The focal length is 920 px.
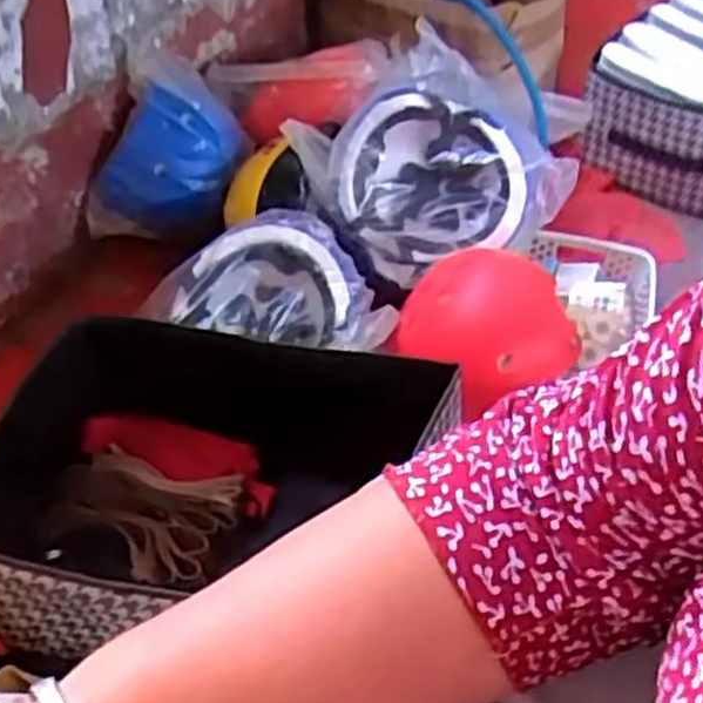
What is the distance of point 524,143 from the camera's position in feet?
3.76

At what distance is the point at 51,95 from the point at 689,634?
3.441ft

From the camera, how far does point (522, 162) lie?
3.705 feet

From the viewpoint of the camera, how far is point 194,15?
4.298 ft

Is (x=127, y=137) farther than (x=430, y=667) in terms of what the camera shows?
Yes

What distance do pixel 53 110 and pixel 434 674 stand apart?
100.1cm

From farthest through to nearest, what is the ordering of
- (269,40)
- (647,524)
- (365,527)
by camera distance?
(269,40) > (365,527) > (647,524)

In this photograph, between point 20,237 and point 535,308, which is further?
point 20,237

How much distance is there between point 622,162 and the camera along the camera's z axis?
145.0 cm

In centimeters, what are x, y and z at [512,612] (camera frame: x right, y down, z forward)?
(6.1, 9.8, 34.2)

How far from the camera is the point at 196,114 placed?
3.951ft

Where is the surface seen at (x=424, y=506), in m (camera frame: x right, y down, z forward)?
(0.028, 0.060, 0.353)

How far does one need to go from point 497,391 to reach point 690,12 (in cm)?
85.1

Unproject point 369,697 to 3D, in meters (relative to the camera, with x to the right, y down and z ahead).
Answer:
(0.007, 0.128, 0.333)

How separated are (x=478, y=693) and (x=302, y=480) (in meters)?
0.68

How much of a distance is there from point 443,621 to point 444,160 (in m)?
0.91

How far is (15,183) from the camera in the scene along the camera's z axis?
3.712 feet

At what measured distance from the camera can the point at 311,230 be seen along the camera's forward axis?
3.603 feet

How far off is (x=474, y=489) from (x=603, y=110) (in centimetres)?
118.1

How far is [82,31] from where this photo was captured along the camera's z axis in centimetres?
113.4

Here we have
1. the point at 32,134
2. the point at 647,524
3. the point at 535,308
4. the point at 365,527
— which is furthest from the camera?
the point at 32,134

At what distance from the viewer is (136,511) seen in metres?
0.98

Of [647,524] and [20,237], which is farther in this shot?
[20,237]
